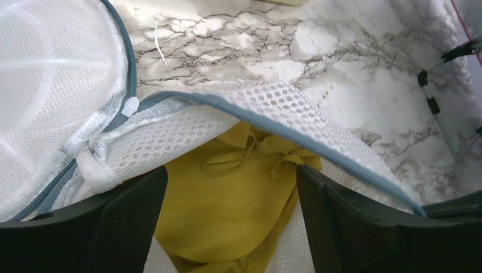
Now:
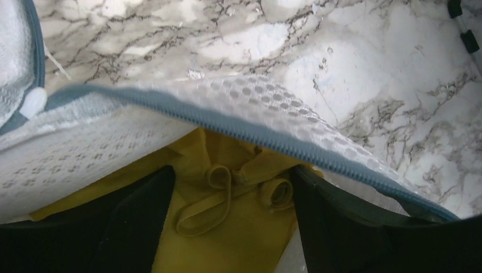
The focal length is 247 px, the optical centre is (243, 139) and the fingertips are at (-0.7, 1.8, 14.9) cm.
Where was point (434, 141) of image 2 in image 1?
[403, 172]
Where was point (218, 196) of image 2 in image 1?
[239, 154]
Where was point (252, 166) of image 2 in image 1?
[272, 141]
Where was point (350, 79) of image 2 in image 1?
[343, 110]
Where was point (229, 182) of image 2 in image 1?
[251, 147]
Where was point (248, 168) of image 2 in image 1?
[269, 141]
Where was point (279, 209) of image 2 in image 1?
[280, 177]
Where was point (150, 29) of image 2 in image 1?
[218, 47]
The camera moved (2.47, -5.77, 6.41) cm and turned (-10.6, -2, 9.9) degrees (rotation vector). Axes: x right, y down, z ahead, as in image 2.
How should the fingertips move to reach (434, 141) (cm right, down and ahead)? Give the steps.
In image 1: (403, 172)
Lens distortion: small
Without the rotation = (403, 172) rotated by (10.6, 2, -9.9) degrees = (415, 97)
Parallax in y = 97 - 141 = -44 px
Pixels from centre = 97 - 139 = -42 px
Depth = (focal length · move down - pixels from centre · move ahead) / parallax = (247 · (-5.77) - (-42) · 6.41) / (-44) = (-1425.19 - (-269.22)) / (-44) = -1155.97 / (-44) = 26.3 cm
Right of the camera ≈ 20.6 cm
Down from the camera ≈ 0.2 cm
Offset = (right, down, depth) - fingertips = (20.6, 0.2, 26.3) - (-0.7, 1.8, 14.9) = (21.3, -1.6, 11.4) cm
Between the fingers? no
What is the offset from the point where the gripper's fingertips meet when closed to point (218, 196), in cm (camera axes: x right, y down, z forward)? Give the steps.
In image 1: (239, 154)
Lens distortion: small
Without the rotation = (239, 154) rotated by (10.6, 2, -9.9) degrees = (246, 108)
Parallax in y = 108 - 196 = -88 px
Pixels from centre = 108 - 139 = -31 px
Depth = (focal length · move down - pixels from centre · move ahead) / parallax = (247 · (-5.77) - (-31) · 6.41) / (-88) = (-1425.19 - (-198.71)) / (-88) = -1226.48 / (-88) = 13.9 cm
Right of the camera = (x - centre x) · depth / focal length = (218 - 243) · 13.9 / 247 = -1.4 cm
Down from the camera = (y - centre y) · depth / focal length = (196 - 139) · 13.9 / 247 = 3.2 cm
Offset = (right, down, depth) - fingertips = (-1.4, 3.2, 13.9) - (-0.7, 1.8, 14.9) = (-0.7, 1.4, -1.0) cm
Between the fingers? yes
